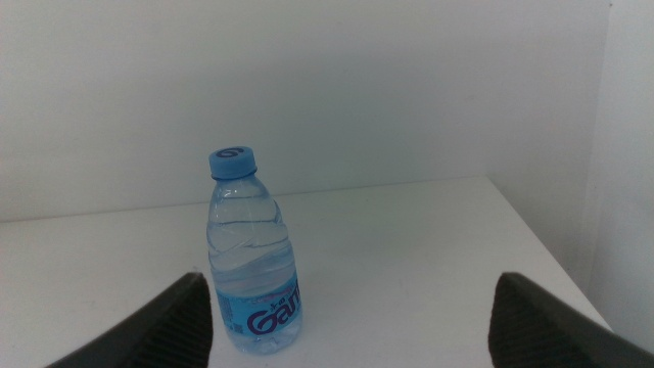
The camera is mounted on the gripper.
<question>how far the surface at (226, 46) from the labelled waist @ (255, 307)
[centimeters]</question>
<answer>36.3 cm</answer>
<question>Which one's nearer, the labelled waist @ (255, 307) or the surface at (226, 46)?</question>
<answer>the labelled waist @ (255, 307)</answer>
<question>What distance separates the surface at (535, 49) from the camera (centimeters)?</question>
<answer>58.2 cm</answer>
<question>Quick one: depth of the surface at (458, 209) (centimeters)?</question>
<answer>57.3 cm</answer>
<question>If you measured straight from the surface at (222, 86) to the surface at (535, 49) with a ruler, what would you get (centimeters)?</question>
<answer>40.1 cm</answer>
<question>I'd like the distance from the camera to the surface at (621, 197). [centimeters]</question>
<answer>57.1 cm</answer>
